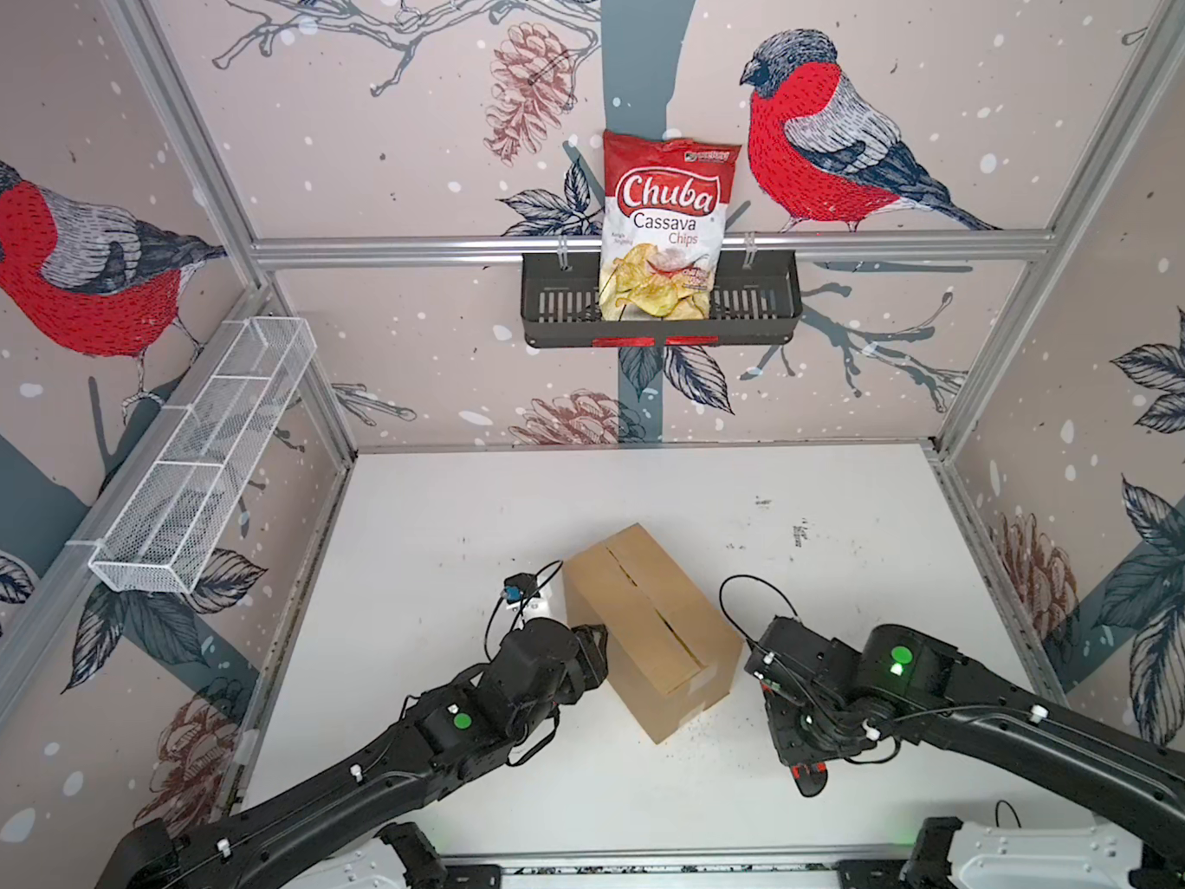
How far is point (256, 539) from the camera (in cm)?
99.3
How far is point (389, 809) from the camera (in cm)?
50.5
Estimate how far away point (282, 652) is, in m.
1.02
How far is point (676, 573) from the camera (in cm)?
85.9
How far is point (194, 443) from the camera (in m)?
0.80
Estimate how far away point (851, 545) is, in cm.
108.6
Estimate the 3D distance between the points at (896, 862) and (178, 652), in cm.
94.0
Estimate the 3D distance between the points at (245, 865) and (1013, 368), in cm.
124.6
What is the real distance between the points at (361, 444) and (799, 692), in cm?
101.8
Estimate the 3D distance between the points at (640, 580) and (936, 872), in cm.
45.0
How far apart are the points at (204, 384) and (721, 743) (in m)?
0.83
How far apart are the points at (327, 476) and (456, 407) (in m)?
0.29
